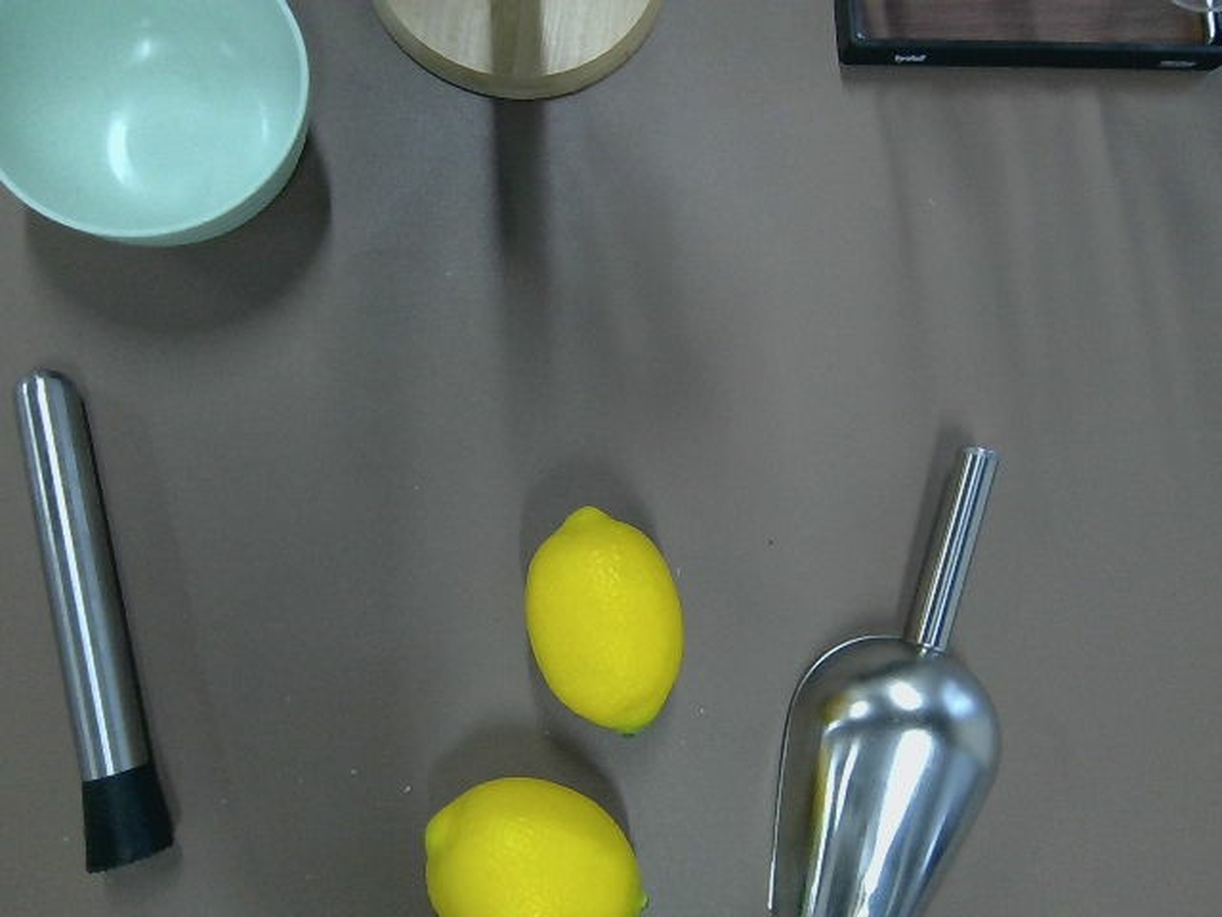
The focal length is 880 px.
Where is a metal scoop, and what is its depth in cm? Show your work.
Position in the image: (888, 753)
Edges: (805, 674), (984, 693)
Apparent size = √((984 - 805)² + (693 - 674)²) = 180 px
Actual size ≈ 7.8 cm
Depth = focal length · actual size / apparent size = 880 · 7.8 / 180 = 38.1 cm
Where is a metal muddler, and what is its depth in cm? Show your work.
Position in the image: (121, 793)
Edges: (57, 376), (130, 859)
Apparent size = √((130 - 57)² + (859 - 376)²) = 488 px
Actual size ≈ 20.1 cm
Depth = focal length · actual size / apparent size = 880 · 20.1 / 488 = 36.2 cm
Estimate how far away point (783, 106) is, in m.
0.443
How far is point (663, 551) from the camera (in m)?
0.409
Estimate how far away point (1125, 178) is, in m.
0.455
